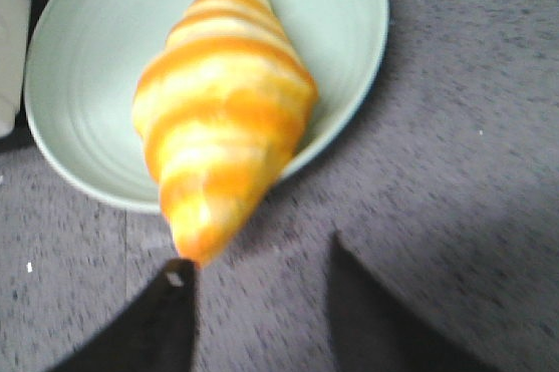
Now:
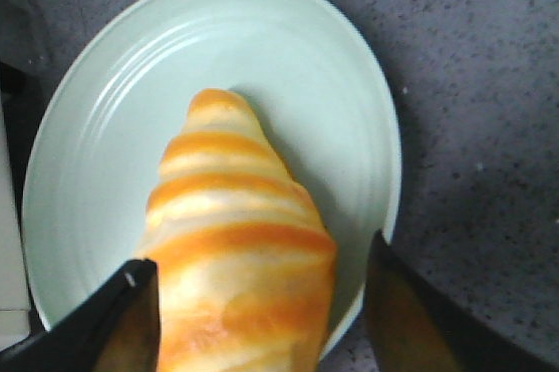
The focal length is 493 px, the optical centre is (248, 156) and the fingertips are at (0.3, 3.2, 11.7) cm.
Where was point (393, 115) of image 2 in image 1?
[383, 29]
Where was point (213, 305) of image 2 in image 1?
[221, 89]
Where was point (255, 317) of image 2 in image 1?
[250, 108]
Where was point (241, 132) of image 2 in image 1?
[263, 1]
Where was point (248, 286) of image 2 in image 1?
[251, 84]
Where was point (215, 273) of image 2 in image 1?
[230, 64]
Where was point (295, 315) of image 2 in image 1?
[278, 122]
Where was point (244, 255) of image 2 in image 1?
[257, 59]
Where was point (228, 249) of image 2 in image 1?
[246, 51]
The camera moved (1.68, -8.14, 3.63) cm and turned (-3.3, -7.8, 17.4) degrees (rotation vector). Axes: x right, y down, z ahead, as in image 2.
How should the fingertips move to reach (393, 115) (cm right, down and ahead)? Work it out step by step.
In image 1: (383, 29)
Lens distortion: small
Corrected for the turn = (383, 29) rotated by (3.3, 7.8, -17.4) degrees = (408, -55)
Disparity in y = -55 − 115 = -170 px
Pixels from centre = -55 − 156 = -211 px
Depth = (focal length × move down − pixels from centre × move ahead) ÷ disparity = (493 × (-8.14) − (-211) × 3.63) ÷ (-170) = (-4013.02 − (-765.93)) ÷ (-170) = -3247.09 ÷ (-170) = 19.1 cm
Right of the camera = (x − centre x) × depth ÷ focal length = (393 − 248) × 19.1 ÷ 493 = 5.6 cm
Down from the camera = (y − centre y) × depth ÷ focal length = (115 − 156) × 19.1 ÷ 493 = -1.6 cm
From the fingertips = (right, down, depth) − fingertips = (5.6, -1.6, 19.1) − (0.3, 3.2, 11.7) = (5.3, -4.8, 7.4) cm
Would closing now pinch that exact spot? no
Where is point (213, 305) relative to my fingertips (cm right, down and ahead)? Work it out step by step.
In image 1: (221, 89)
Lens distortion: small
Corrected for the turn = (221, 89) rotated by (3.3, 7.8, -17.4) degrees = (264, 61)
Disparity in y = 61 − 305 = -244 px
Pixels from centre = 61 − 156 = -95 px
Depth = (focal length × move down − pixels from centre × move ahead) ÷ disparity = (493 × (-8.14) − (-95) × 3.63) ÷ (-244) = (-4013.02 − (-344.85)) ÷ (-244) = -3668.17 ÷ (-244) = 15.0 cm
Right of the camera = (x − centre x) × depth ÷ focal length = (213 − 248) × 15.0 ÷ 493 = -1.1 cm
Down from the camera = (y − centre y) × depth ÷ focal length = (305 − 156) × 15.0 ÷ 493 = 4.5 cm
From the fingertips = (right, down, depth) − fingertips = (-1.1, 4.5, 15.0) − (0.3, 3.2, 11.7) = (-1.4, 1.3, 3.3) cm
Would closing now pinch that exact spot? no
